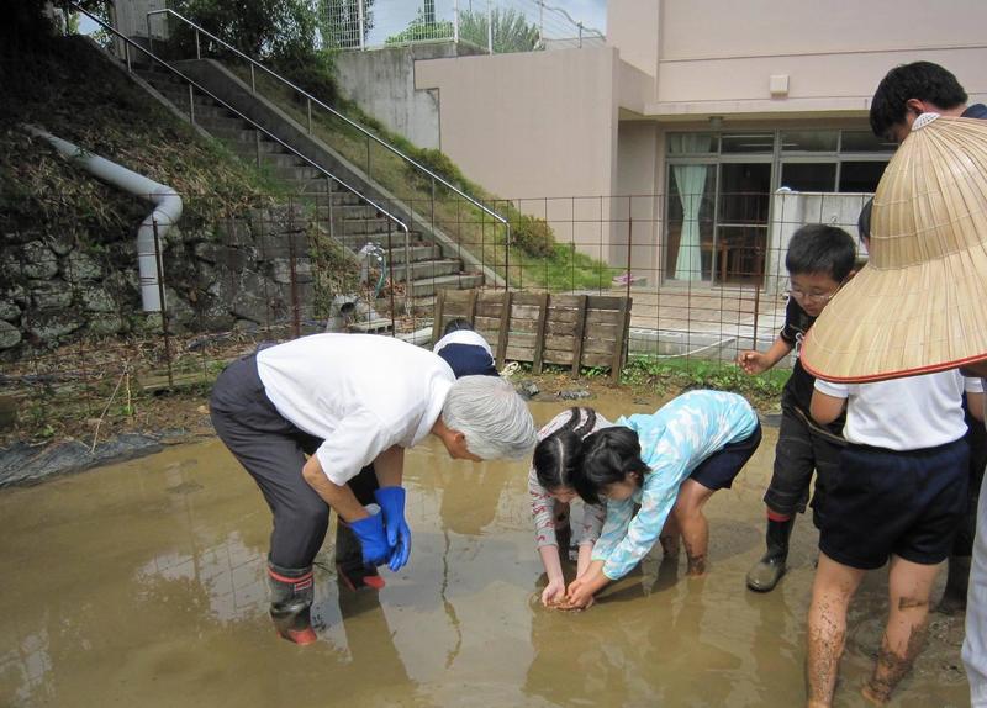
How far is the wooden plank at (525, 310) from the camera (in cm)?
650.4
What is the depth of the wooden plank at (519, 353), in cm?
645.7
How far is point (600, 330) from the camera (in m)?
6.215
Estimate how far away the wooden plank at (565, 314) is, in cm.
637.5
